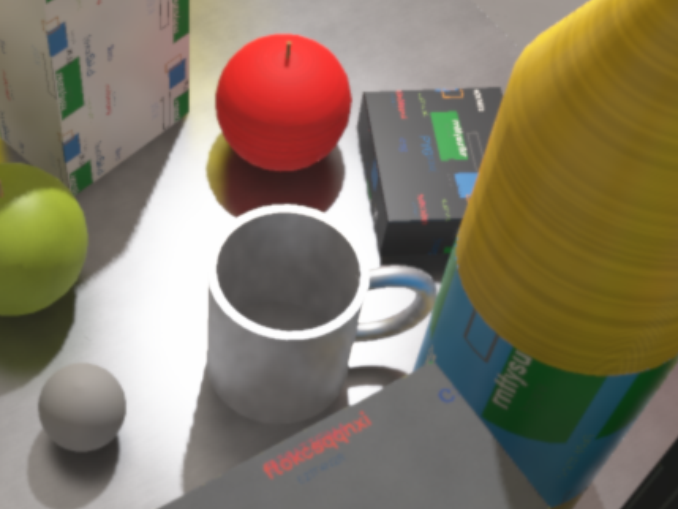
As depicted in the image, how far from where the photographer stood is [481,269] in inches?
15.17

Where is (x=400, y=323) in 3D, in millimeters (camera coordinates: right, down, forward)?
(28, 32, 543)

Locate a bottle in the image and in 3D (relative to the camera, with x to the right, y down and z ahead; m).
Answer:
[626,193], at (0.077, -0.016, 0.323)

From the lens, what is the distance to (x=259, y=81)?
1.890 feet

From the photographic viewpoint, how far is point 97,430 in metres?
0.493

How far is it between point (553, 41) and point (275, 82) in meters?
0.252

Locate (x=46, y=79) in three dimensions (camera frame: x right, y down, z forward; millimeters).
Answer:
(-137, -82, 532)

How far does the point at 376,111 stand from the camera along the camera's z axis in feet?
2.021

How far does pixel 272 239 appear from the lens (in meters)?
0.528

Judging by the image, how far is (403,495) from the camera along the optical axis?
0.345 meters

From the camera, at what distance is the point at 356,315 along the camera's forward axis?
49.0cm

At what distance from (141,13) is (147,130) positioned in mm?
85

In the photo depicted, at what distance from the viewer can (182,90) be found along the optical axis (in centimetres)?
62.1
